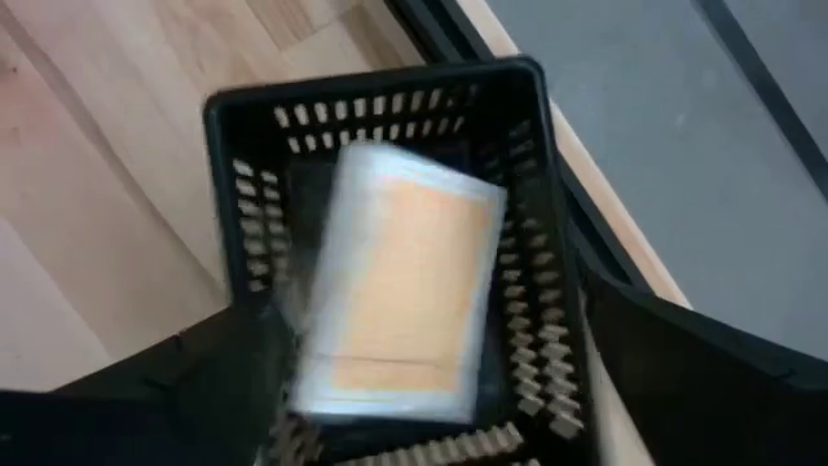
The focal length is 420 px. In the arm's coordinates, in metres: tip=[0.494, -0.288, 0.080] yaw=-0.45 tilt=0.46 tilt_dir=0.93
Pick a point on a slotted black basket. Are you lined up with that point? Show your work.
Slotted black basket: at (390, 123)
Where the gripper would land: (431, 291)
Gap right in the picture ~ -0.015 m
Gap up in the picture ~ 0.063 m
Picture right, in the arm's axes = (cos(yaw), sin(yaw)) = (cos(-0.45), sin(-0.45)) = (0.900, -0.435)
Picture up, in the arm's axes = (-sin(yaw), cos(yaw)) = (0.435, 0.900)
Move = gap right * picture right + gap up * picture up = -0.015 * (0.900, -0.435) + 0.063 * (0.435, 0.900) = (0.014, 0.063) m
New position = tip + move = (0.494, -0.288) + (0.014, 0.063) = (0.508, -0.225) m
Length of the move = sqrt(0.014**2 + 0.063**2) = 0.065 m
Lined up (within 0.02 m)? 0.065 >= 0.02, so no
